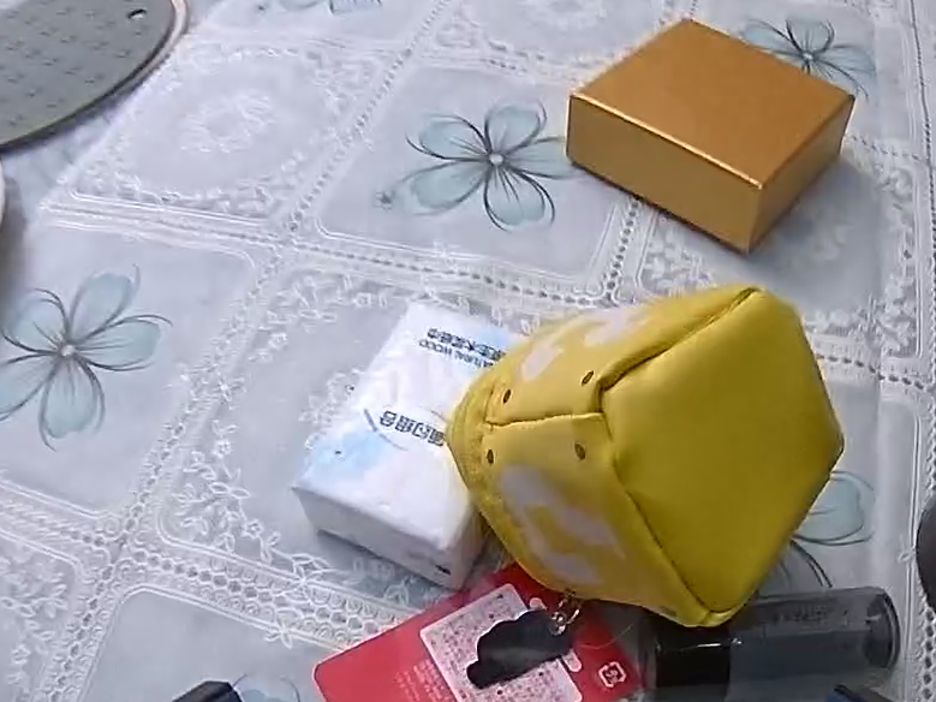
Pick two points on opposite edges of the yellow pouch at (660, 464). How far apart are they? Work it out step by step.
True size ~ 9.1 cm
Opposite edges: (486, 524), (832, 405)
Apparent size = sqrt((832 - 486)**2 + (524 - 405)**2) = 366 px
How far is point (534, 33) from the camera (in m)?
0.41
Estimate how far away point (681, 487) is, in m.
0.19
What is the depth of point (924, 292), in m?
0.33
